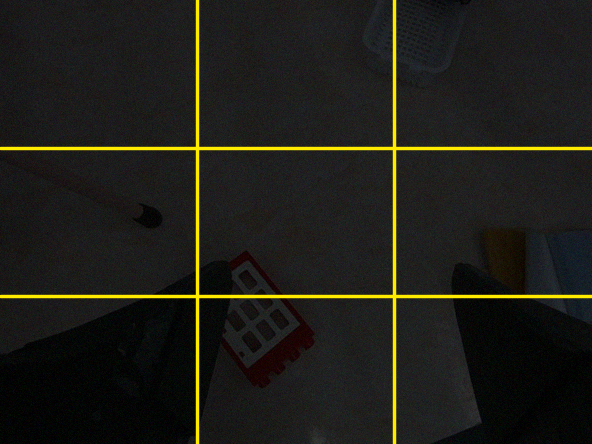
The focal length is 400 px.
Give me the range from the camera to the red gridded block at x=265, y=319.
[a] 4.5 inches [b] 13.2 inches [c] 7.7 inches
b
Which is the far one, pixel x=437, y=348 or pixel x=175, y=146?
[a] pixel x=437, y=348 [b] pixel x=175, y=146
b
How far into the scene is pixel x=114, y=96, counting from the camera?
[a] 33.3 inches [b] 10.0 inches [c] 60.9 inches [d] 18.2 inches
d
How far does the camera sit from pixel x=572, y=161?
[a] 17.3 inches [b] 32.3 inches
a
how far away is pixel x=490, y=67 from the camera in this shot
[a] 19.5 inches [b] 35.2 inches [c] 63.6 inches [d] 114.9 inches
a
